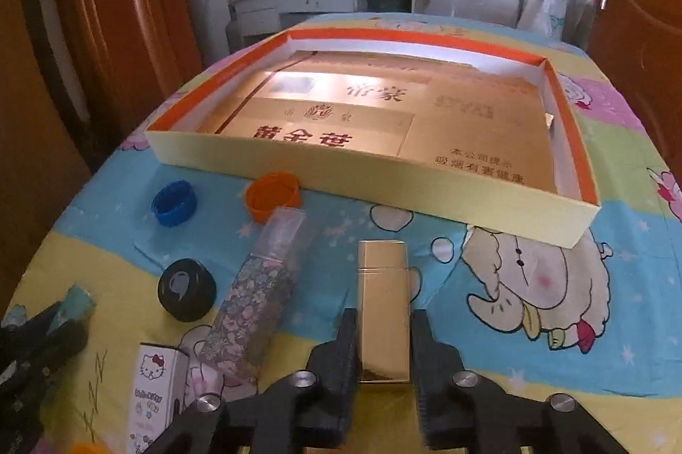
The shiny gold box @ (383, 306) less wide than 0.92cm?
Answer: no
